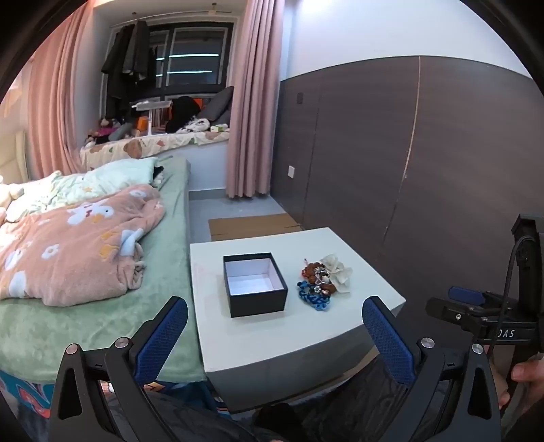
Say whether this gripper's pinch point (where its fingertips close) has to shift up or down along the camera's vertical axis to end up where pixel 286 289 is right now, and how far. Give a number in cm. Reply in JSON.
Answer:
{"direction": "down", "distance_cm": 5.6}

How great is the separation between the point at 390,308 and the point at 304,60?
1.79m

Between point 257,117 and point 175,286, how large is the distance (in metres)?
1.60

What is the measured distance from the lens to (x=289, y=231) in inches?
59.80

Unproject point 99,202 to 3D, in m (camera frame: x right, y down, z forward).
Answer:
(-0.574, -0.112, 0.503)

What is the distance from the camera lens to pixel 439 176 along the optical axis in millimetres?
547

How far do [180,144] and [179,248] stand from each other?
144.6cm

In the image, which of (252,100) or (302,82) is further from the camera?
(252,100)

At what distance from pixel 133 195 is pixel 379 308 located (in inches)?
31.02

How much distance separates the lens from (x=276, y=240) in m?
0.59

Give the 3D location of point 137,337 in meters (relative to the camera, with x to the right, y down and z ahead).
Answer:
(-0.058, 0.043, 0.068)

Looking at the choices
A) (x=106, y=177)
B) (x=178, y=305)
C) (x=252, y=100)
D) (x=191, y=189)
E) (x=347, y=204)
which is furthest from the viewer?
(x=191, y=189)

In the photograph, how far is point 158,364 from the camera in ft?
0.23

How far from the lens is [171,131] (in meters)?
1.62

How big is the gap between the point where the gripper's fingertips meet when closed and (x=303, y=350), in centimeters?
24.0

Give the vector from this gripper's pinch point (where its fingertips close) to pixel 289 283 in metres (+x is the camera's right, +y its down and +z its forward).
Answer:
(0.033, 0.068, 0.317)

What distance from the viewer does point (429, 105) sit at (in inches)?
19.47

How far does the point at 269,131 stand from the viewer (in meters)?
1.68

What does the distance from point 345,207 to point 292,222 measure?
2.016 ft

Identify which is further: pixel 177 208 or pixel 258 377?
pixel 177 208

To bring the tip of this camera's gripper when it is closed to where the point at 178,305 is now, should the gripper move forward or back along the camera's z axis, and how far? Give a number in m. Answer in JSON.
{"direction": "back", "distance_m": 0.033}

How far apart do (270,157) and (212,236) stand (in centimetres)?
92.9

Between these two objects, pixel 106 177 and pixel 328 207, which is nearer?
pixel 106 177

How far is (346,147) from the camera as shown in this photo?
99.2 centimetres

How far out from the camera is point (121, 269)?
13.88 inches

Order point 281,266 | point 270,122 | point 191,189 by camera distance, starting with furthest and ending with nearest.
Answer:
point 191,189
point 270,122
point 281,266

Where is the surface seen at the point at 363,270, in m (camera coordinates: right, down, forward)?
(0.229, 0.086, 0.496)
